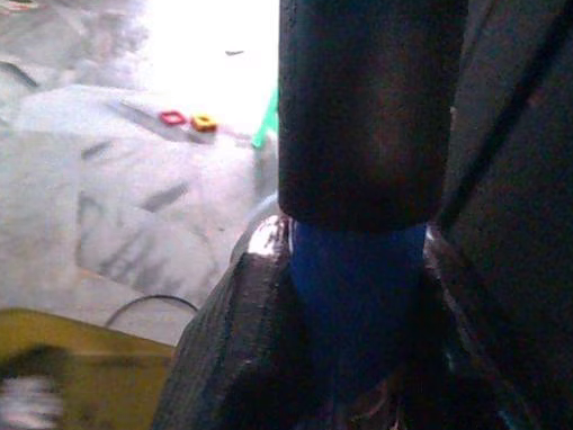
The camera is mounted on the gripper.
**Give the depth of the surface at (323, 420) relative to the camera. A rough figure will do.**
approx. 7 centimeters

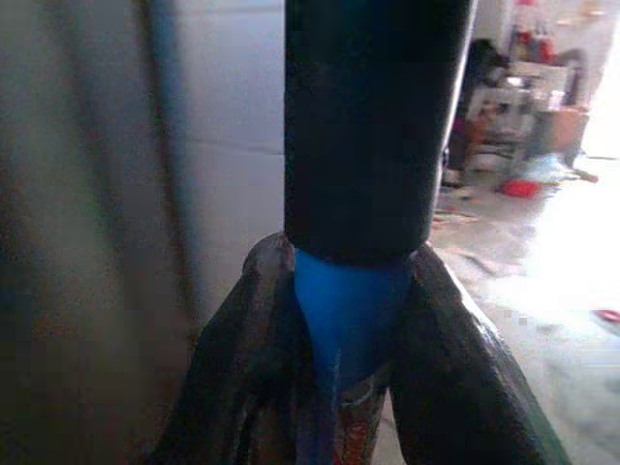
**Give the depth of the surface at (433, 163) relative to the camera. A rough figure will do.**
approx. 6 centimeters

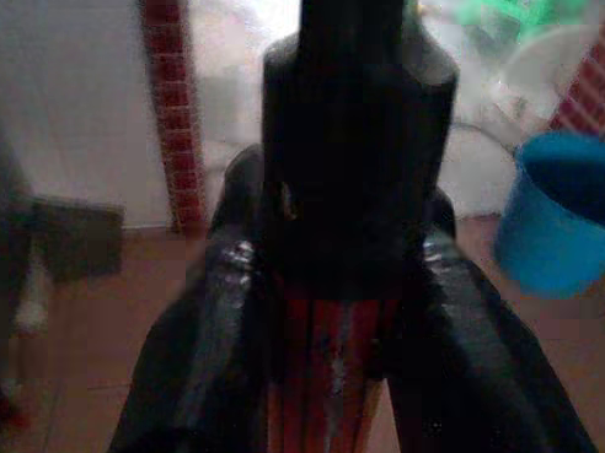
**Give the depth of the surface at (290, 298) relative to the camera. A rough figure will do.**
approx. 7 centimeters

